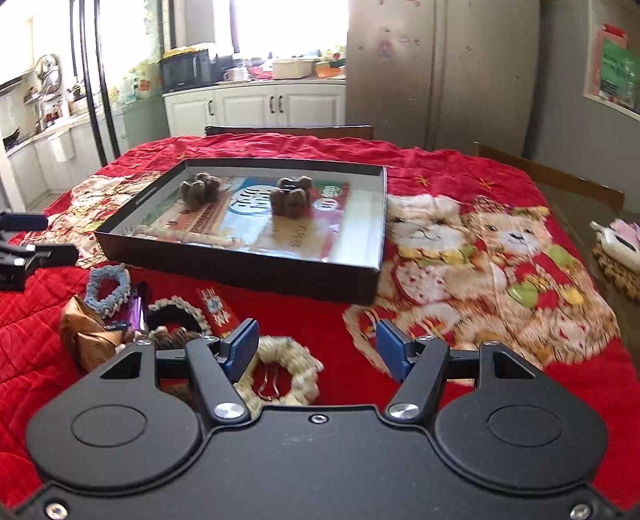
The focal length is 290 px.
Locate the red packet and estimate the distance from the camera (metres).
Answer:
[216,312], 0.231 metres

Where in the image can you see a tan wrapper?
(86, 334)

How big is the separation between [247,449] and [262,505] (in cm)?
1.3

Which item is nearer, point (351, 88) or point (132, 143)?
point (351, 88)

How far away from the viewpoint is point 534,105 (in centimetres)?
106.5

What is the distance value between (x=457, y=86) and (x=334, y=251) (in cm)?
123.9

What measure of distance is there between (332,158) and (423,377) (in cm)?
48.7

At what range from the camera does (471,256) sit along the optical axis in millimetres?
294

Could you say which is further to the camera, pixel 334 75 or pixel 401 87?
pixel 334 75

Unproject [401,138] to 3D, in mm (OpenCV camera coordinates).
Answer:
(393, -536, 1303)

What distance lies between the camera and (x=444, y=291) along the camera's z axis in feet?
0.824

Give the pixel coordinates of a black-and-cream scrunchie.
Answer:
[176,310]

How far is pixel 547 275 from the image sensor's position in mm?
262

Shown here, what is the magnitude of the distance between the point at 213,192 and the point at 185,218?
5.3cm

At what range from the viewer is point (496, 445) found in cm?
3.9

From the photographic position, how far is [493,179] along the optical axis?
1.484 feet

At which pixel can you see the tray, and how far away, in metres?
(256, 272), 0.250 metres

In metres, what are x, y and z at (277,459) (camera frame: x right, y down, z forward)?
(-0.007, 0.036, 0.043)

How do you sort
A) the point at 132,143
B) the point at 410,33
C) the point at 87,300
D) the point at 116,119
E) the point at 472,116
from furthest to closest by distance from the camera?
the point at 132,143, the point at 116,119, the point at 472,116, the point at 410,33, the point at 87,300

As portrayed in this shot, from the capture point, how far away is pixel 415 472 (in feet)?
0.126

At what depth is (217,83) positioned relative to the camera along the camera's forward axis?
1695 millimetres
